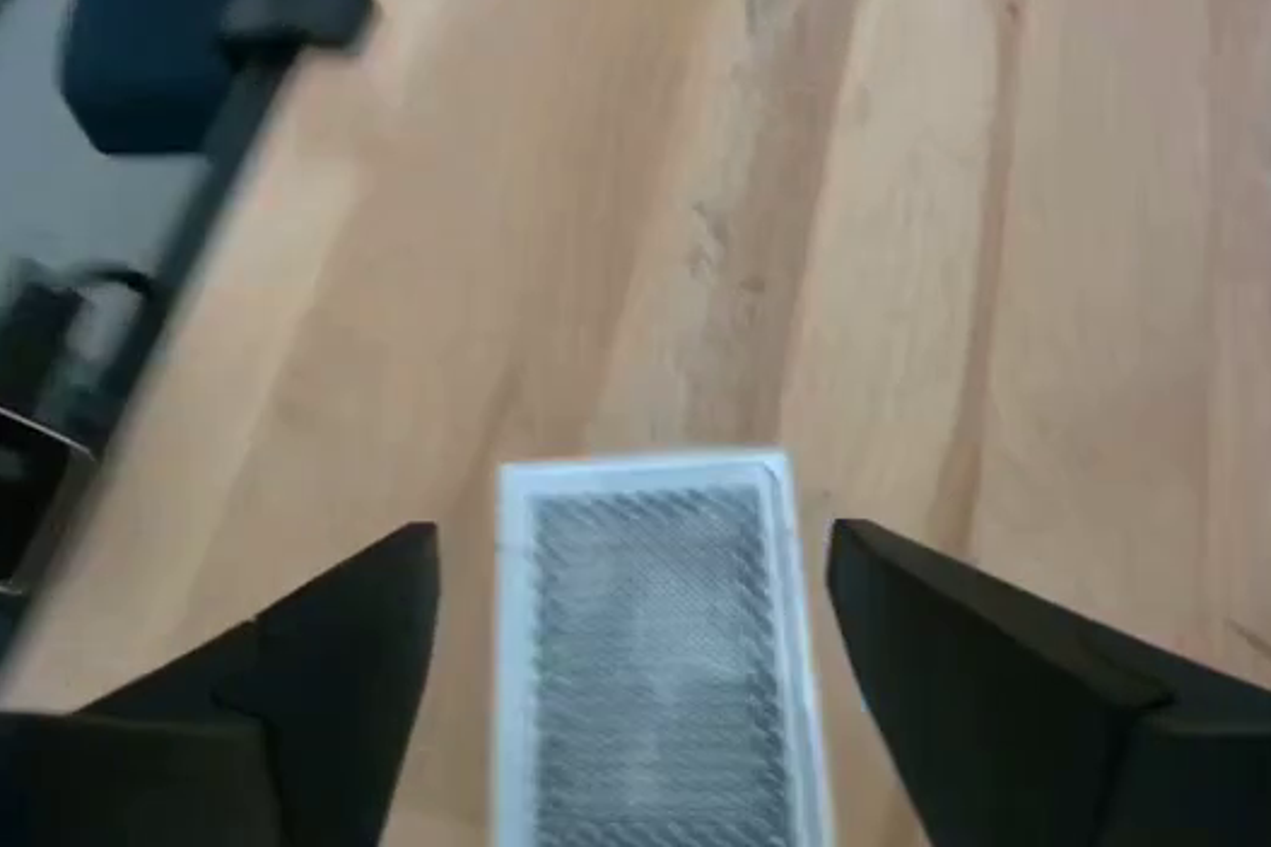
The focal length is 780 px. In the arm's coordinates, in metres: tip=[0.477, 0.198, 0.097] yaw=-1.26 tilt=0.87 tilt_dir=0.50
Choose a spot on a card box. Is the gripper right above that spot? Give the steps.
Card box: pixel (664, 609)
Where the gripper would land: (671, 641)
Error right in the picture ≈ 0.000 m
Error up in the picture ≈ 0.006 m
Picture right, in the arm's axes = (cos(yaw), sin(yaw)) = (cos(-1.26), sin(-1.26)) = (0.306, -0.952)
Picture up, in the arm's axes = (-sin(yaw), cos(yaw)) = (0.952, 0.306)
Move = error right × picture right + error up × picture up = 0.000 × (0.306, -0.952) + 0.006 × (0.952, 0.306) = (0.006, 0.002) m
Goal = tip + move = (0.477, 0.198) + (0.006, 0.002) = (0.483, 0.200) m
Distance to move = √(0.006² + 0.002²) = 0.006 m
Lined up (within 0.02 m)? 0.006 < 0.02, so yes
